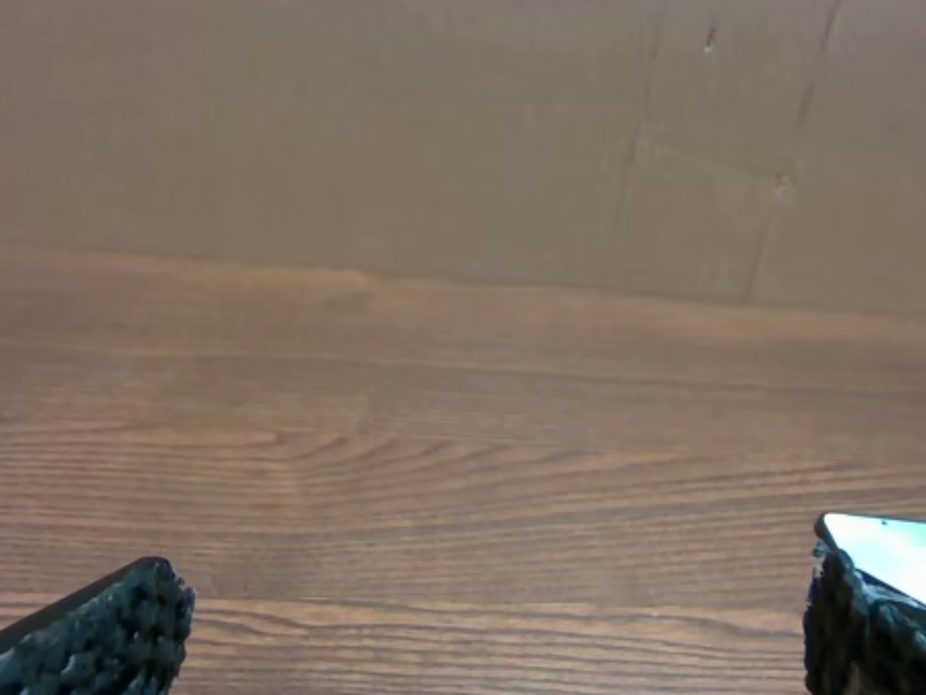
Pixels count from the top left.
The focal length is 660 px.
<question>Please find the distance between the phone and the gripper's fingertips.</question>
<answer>34.5cm</answer>
